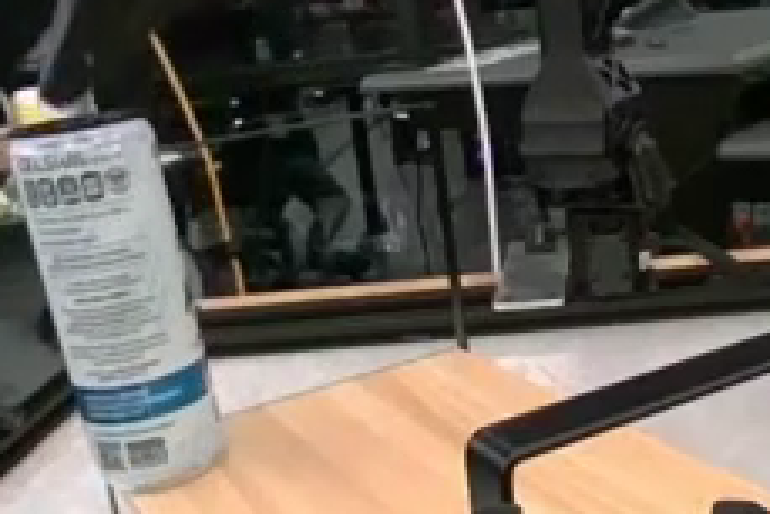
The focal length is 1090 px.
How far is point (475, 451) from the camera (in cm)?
14.8
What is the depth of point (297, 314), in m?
0.843
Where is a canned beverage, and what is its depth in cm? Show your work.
Pixel: (105, 233)
Edge pixels: (76, 122), (167, 484)
Apparent span = √((167 - 76)² + (484 - 122)²) = 373 px
Physical span ≈ 15.4 cm
Depth = focal length · physical span / apparent span = 1090 · 15.4 / 373 = 45.0 cm
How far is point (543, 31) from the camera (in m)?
0.697
